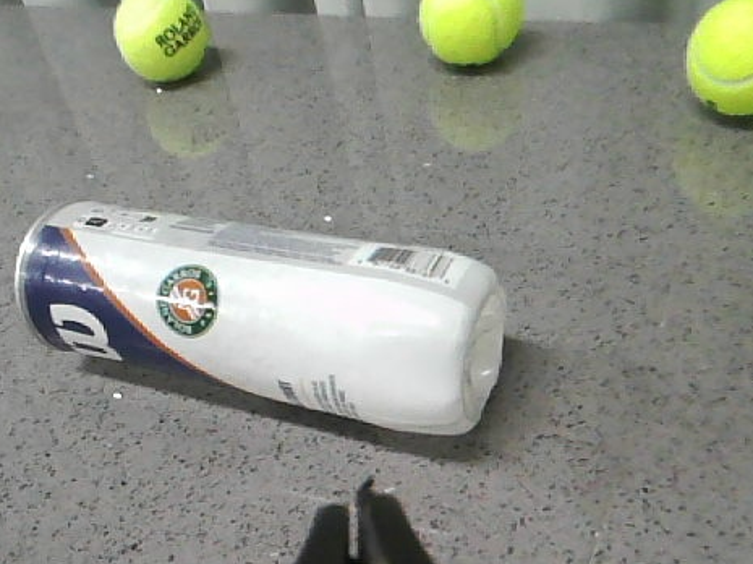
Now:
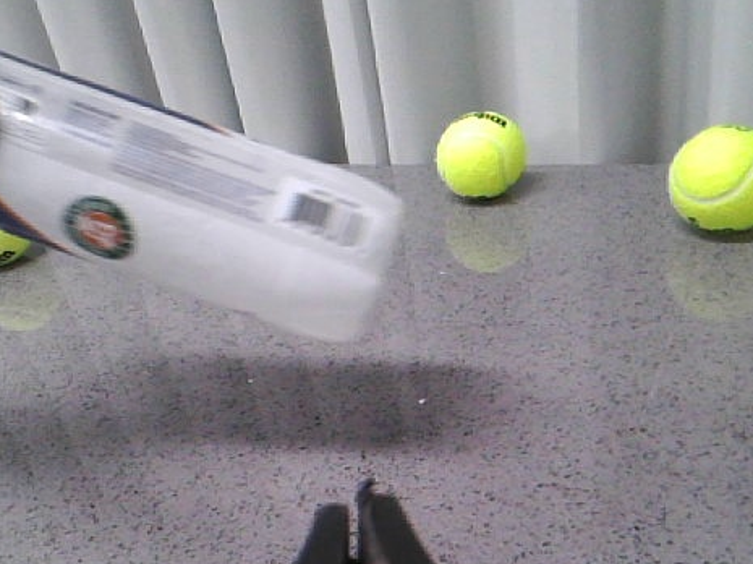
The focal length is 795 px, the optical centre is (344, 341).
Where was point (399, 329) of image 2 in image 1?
[381, 236]
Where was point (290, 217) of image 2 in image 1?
moved
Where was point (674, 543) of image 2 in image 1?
[686, 509]
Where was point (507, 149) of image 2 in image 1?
[502, 7]
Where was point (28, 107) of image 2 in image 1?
moved
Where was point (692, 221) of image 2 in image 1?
[710, 104]
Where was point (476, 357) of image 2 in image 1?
hidden
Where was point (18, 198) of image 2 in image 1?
moved
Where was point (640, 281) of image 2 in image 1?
[650, 178]
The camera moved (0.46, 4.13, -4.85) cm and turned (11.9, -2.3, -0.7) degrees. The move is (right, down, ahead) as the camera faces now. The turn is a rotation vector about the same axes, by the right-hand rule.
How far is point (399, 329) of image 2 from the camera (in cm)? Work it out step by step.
In image 1: (381, 236)
Lens distortion: small
Without the rotation = (381, 236) rotated by (-11.9, 2.3, 0.7) degrees = (413, 402)
Disparity in y = 402 - 329 = 73 px
Pixels from centre = 402 - 341 = 61 px
Depth = (focal length · move down - pixels from centre · move ahead) / disparity = (795 · 4.13 - 61 · (-4.85)) / 73 = (3283.35 - (-295.85)) / 73 = 3579.2 / 73 = 49.0 cm
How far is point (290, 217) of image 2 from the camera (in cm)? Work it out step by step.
In image 1: it moved, so can't triangulate
Estimated depth ≈ 30.1 cm
